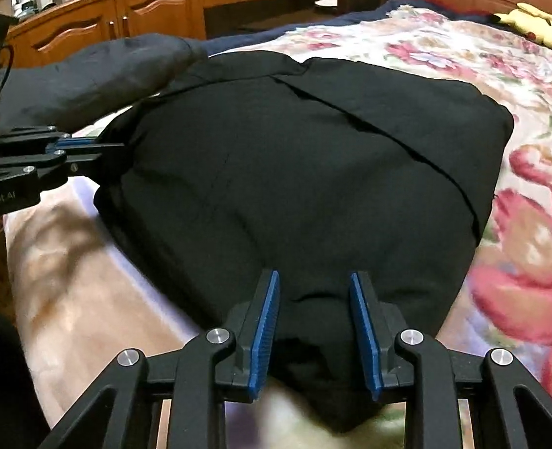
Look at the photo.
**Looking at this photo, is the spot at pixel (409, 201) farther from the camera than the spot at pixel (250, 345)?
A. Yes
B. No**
A. Yes

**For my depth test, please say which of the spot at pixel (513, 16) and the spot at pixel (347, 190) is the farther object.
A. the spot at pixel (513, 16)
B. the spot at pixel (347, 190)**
A. the spot at pixel (513, 16)

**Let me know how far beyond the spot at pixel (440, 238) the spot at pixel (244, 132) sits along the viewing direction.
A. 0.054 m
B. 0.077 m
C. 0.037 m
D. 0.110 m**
C. 0.037 m

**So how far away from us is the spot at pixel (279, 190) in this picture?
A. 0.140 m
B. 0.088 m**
A. 0.140 m

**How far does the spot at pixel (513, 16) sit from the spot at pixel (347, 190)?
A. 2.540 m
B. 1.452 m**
B. 1.452 m

